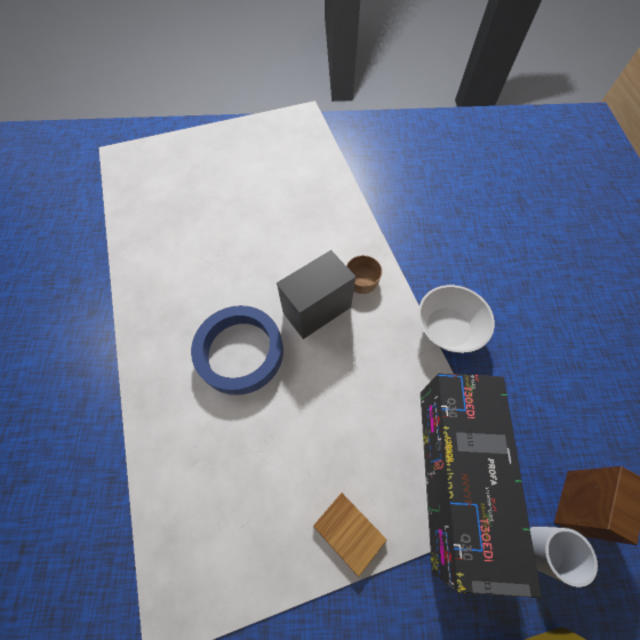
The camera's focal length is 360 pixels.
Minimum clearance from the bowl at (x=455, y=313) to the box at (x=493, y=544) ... 3.8cm
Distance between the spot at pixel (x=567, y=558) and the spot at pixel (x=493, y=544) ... 11.5cm
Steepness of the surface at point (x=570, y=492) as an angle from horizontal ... 90 deg
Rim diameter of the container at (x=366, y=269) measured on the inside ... 4.4cm
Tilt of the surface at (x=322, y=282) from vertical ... 90 deg
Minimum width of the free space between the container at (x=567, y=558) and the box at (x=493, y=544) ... 2.5cm
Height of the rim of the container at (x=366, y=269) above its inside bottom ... 2.0cm
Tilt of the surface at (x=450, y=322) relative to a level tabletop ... 0 deg
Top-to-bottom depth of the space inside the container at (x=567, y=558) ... 4.0cm
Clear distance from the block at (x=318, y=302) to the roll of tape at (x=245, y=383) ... 1.9cm
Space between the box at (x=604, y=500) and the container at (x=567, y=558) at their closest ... 0.7cm
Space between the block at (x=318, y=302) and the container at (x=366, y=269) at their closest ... 1.3cm
